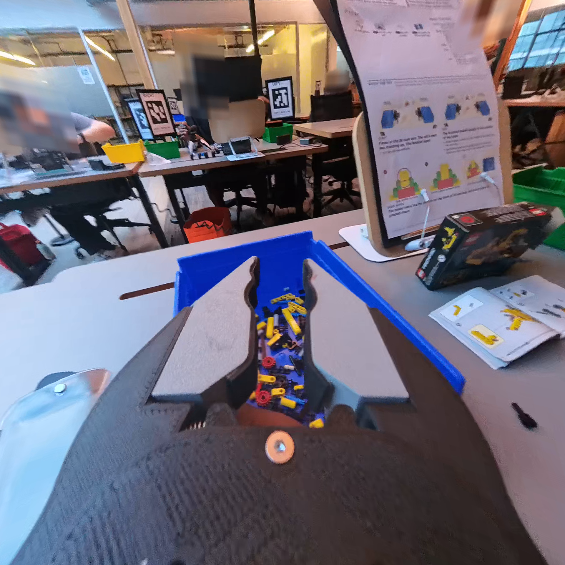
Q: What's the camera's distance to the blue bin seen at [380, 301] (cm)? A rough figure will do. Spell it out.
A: twenty-five centimetres
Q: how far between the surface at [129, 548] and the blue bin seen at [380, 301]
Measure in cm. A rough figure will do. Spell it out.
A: twenty-five centimetres
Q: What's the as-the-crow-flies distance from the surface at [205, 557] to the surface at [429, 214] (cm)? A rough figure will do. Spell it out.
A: forty-eight centimetres
